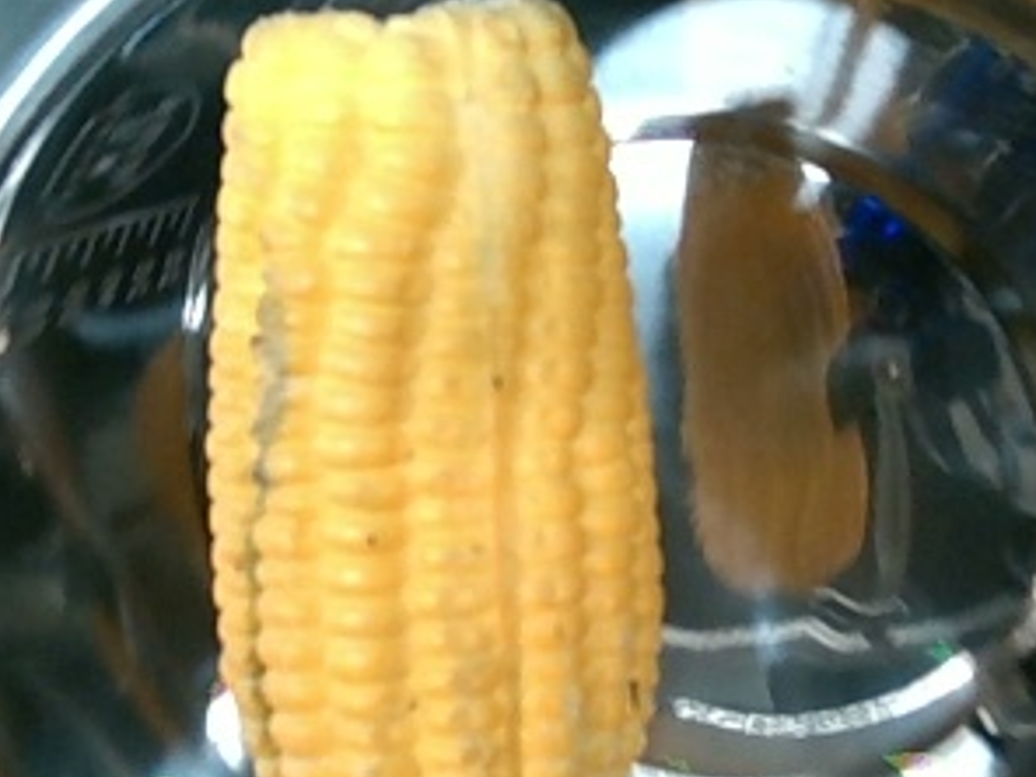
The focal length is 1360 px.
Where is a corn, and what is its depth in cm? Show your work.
Pixel: (428, 418)
Edge pixels: (221, 621), (660, 585)
Span in the image = sqrt((660 - 221)^2 + (621 - 585)^2) = 440 px
Actual span: about 4.4 cm
Distance from the camera = focal length * actual span / span in the image = 1360 * 4.4 / 440 = 13.6 cm
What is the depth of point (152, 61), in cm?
16.5
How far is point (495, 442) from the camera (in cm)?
12.9
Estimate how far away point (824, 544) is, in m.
0.251
